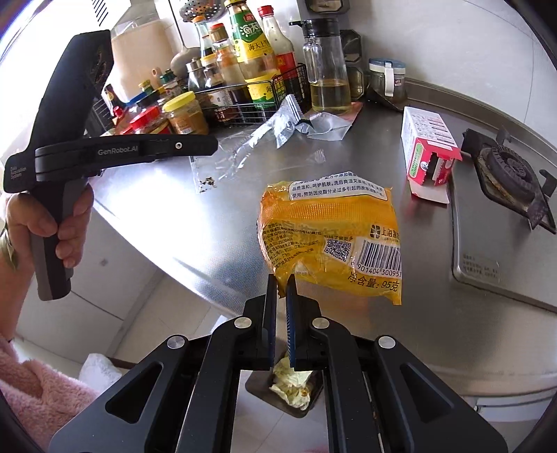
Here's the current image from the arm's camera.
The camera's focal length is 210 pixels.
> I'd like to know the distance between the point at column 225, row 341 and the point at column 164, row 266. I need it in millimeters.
Roughly 195 millimeters.
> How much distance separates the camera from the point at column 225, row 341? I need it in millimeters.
Roughly 66 millimeters.
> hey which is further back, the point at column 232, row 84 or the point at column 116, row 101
The point at column 116, row 101.
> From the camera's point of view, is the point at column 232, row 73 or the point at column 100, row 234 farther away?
The point at column 100, row 234.
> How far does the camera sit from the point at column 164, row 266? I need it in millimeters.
Roughly 224 millimeters.
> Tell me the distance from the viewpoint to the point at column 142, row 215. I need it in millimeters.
Roughly 298 millimeters.
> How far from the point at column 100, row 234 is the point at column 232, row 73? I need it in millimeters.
Roughly 951 millimeters.
